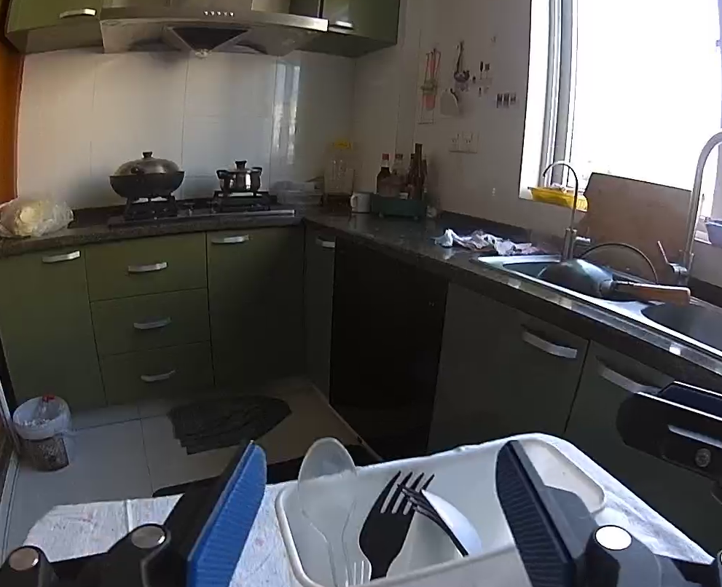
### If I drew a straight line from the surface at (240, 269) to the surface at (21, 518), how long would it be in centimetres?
123.9 cm

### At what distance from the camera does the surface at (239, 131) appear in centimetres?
206.7 cm

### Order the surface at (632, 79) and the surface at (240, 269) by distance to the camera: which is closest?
the surface at (632, 79)

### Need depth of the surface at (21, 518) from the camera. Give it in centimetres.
100.6 cm

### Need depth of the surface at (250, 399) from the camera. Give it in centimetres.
189.3 cm

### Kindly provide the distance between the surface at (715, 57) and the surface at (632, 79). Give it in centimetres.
32.1 cm

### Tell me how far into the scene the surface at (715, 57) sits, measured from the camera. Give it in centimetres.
87.4 cm

